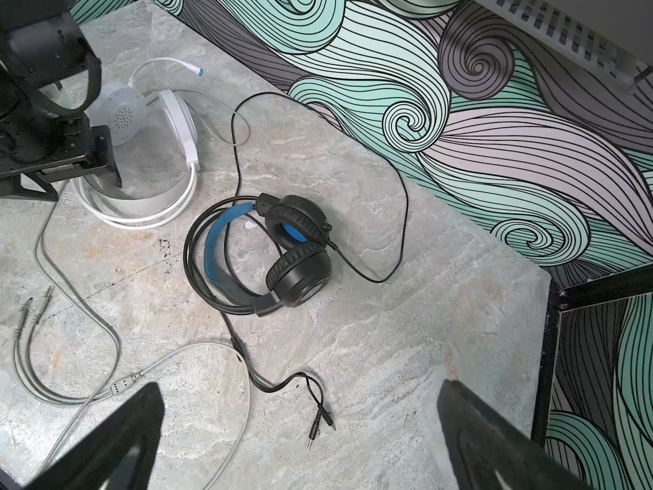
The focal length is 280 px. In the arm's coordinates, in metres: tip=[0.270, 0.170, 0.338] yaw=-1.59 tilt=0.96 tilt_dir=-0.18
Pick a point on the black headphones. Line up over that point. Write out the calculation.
Black headphones: at (296, 224)
Where the gripper would land: (244, 391)
Offset right in the image ≈ 0.053 m
Offset up in the image ≈ 0.204 m
Image right, in the arm's axes = (cos(yaw), sin(yaw)) = (cos(-1.59), sin(-1.59)) = (-0.019, -1.000)
Image up, in the arm's axes = (-sin(yaw), cos(yaw)) = (1.000, -0.019)
Move = offset right * image right + offset up * image up = 0.053 * (-0.019, -1.000) + 0.204 * (1.000, -0.019) = (0.203, -0.057) m
New position = tip + move = (0.270, 0.170) + (0.203, -0.057) = (0.473, 0.113) m
Length of the move = sqrt(0.203^2 + (-0.057)^2) = 0.211 m
Lined up to begin with (within 0.02 m)? 0.211 >= 0.02, so no
